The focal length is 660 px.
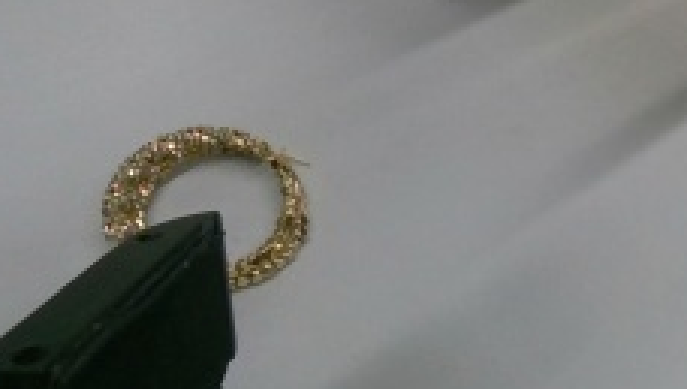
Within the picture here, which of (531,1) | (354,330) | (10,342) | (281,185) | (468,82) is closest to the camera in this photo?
(10,342)

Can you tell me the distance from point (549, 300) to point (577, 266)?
0.01 meters

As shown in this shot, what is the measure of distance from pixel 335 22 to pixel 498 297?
105 millimetres

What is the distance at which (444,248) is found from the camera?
0.16 metres

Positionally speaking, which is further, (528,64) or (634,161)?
(528,64)

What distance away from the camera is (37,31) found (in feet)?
0.68

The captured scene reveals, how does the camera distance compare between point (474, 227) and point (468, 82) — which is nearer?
point (474, 227)

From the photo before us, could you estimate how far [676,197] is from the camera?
0.556ft

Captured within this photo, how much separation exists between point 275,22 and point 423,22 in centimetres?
4.6

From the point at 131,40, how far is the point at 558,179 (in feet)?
0.43

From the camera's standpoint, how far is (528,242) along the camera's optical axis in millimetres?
163

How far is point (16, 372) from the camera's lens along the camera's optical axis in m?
0.06

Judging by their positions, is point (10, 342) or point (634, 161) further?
point (634, 161)

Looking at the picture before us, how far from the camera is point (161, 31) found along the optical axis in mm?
208

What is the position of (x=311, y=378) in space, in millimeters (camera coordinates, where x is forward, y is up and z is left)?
(146, -40, 6)

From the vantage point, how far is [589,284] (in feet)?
0.51

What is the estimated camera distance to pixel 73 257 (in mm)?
164

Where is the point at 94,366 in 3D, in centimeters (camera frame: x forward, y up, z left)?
(6.7, -1.6, 2.3)

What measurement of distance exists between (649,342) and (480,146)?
6.9 cm

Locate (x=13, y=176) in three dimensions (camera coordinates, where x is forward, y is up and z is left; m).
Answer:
(0.178, 0.004, 0.080)

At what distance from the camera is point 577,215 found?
16.7 cm

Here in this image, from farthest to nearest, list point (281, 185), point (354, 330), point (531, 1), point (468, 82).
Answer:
point (531, 1) > point (468, 82) > point (281, 185) > point (354, 330)

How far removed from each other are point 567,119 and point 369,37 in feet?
0.22
